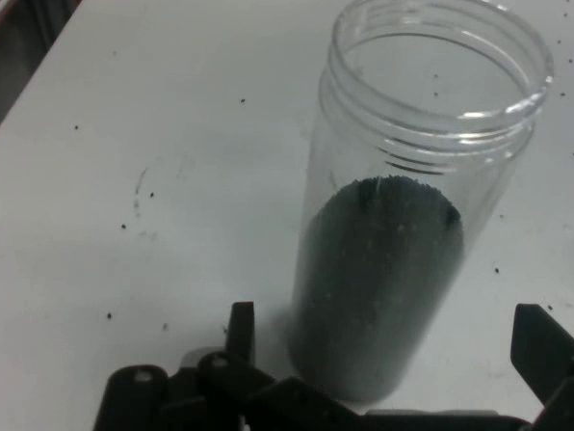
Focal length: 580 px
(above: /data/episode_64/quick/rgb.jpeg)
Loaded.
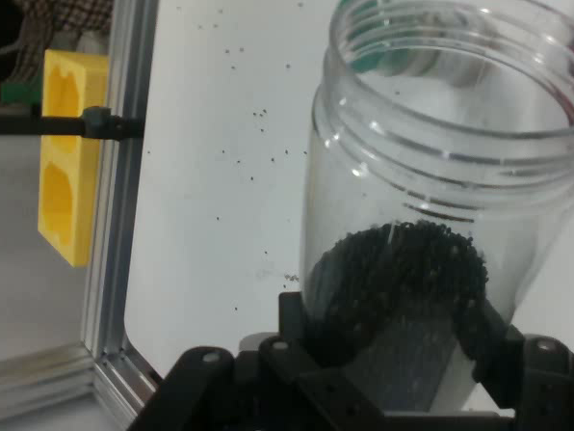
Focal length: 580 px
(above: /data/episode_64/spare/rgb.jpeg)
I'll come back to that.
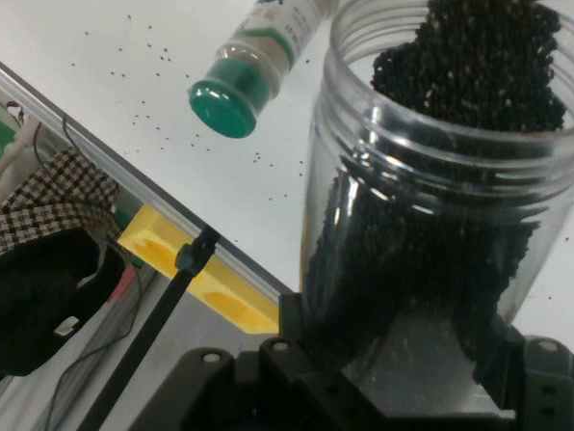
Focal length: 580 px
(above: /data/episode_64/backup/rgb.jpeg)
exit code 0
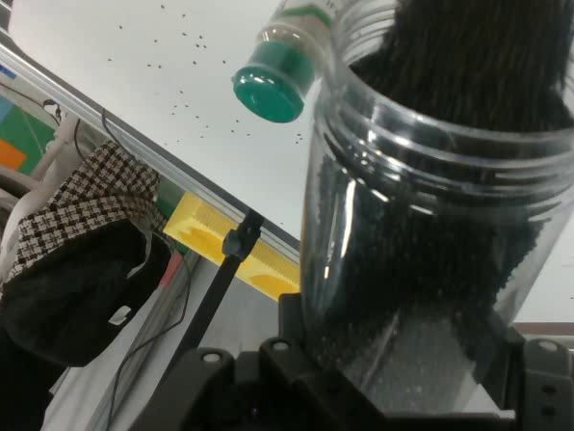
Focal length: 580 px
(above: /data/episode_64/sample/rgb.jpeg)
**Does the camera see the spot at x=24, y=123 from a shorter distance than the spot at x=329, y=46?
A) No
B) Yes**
A

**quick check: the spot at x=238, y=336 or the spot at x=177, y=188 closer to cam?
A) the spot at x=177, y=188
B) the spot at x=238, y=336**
B

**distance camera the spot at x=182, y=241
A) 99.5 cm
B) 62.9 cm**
A

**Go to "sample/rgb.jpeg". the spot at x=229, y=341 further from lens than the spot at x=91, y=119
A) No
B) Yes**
B

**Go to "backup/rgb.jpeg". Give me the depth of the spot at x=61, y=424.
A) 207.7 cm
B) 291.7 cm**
A

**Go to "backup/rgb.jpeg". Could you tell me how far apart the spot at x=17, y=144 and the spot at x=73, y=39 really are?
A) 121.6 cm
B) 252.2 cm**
A

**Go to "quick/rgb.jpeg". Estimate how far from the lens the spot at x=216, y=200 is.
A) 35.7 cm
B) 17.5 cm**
A

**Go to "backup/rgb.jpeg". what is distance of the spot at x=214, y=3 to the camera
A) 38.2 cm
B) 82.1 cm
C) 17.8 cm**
A

